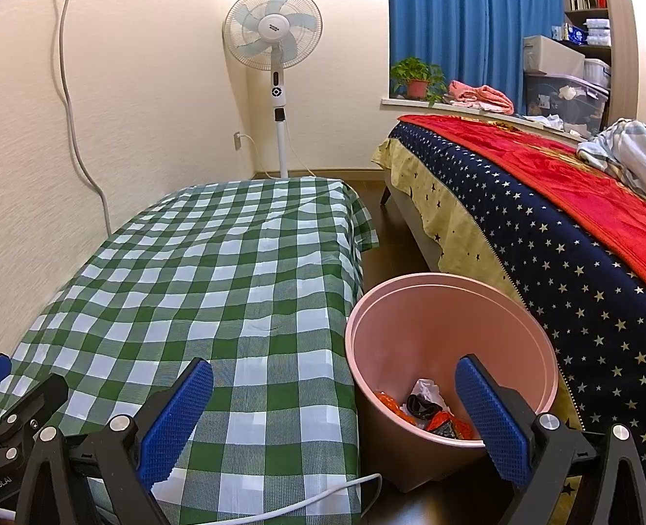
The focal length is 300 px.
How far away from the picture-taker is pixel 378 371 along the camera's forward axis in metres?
0.429

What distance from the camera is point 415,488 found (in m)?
0.359

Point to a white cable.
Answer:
[262,516]

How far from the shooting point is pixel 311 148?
1.593 m

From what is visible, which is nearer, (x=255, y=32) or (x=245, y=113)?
(x=255, y=32)

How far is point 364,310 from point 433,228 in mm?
395

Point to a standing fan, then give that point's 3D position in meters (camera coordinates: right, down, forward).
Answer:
[274,37], at (-0.211, -0.957, 0.992)

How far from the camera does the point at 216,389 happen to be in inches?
9.11

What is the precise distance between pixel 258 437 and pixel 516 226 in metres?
0.391

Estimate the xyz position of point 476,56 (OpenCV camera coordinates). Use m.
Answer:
(1.155, -1.613, 1.676)

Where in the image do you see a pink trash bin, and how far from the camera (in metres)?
(450, 309), 0.388 metres

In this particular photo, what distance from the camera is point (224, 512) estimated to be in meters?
0.137

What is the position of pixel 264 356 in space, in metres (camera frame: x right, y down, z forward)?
(-0.054, 0.085, 0.260)

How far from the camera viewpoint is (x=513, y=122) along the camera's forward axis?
1.421 meters

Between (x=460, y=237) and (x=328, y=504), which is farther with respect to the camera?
(x=460, y=237)

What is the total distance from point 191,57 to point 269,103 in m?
0.733

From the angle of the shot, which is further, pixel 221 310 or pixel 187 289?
pixel 187 289

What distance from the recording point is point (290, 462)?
0.572 ft

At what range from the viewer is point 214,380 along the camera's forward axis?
0.241m

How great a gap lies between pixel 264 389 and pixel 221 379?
0.043 meters
